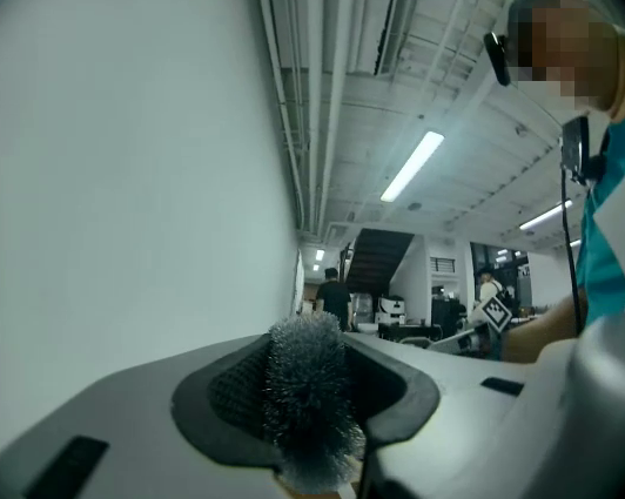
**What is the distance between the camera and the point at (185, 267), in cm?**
It's roughly 50.0 cm from the lens.

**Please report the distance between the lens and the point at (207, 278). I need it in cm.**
About 63.8 cm.

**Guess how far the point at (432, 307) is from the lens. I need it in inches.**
118.5 in, roughly.

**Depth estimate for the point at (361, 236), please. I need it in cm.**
About 349.7 cm from the camera.

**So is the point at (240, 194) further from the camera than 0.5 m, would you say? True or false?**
True

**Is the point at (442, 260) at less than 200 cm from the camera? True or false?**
False

